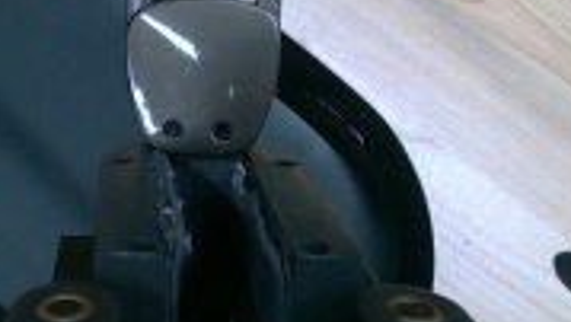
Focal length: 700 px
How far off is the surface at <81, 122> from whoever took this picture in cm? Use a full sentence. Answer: The surface at <81, 122> is at a depth of 26.8 cm.
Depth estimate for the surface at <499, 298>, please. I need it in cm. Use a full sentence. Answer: In this image, the depth of the surface at <499, 298> is roughly 29.7 cm.
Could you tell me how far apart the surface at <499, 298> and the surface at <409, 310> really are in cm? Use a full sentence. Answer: The direct distance between the surface at <499, 298> and the surface at <409, 310> works out to 23.3 cm.
